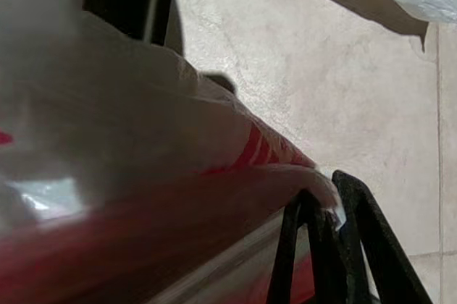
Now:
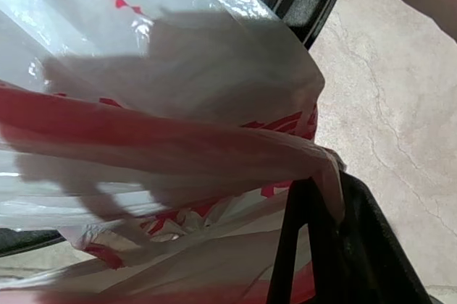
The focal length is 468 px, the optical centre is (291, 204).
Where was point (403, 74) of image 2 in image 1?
[263, 35]
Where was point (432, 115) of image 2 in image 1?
[304, 77]
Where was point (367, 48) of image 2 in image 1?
[215, 9]
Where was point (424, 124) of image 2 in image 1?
[298, 89]
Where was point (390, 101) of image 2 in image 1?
[254, 68]
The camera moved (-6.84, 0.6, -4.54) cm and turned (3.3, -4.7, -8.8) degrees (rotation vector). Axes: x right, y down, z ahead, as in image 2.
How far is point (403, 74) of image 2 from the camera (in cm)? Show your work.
Same point in image 1: (263, 35)
Lens distortion: small
Without the rotation = (263, 35) rotated by (-3.3, 4.7, 8.8) degrees = (325, 65)
Parallax in x = 325 - 403 = -78 px
Pixels from centre = 325 - 291 = 34 px
Depth = (focal length · move right - pixels from centre · move ahead) / parallax = (468 · (-6.84) - 34 · (-4.54)) / (-78) = (-3201.12 - (-154.36)) / (-78) = -3046.76 / (-78) = 39.1 cm
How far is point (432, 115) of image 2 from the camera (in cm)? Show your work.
Same point in image 1: (304, 77)
Lens distortion: small
Without the rotation = (304, 77) rotated by (-3.3, 4.7, 8.8) degrees = (359, 111)
Parallax in x = 359 - 432 = -73 px
Pixels from centre = 359 - 291 = 68 px
Depth = (focal length · move right - pixels from centre · move ahead) / parallax = (468 · (-6.84) - 68 · (-4.54)) / (-73) = (-3201.12 - (-308.72)) / (-73) = -2892.4 / (-73) = 39.6 cm
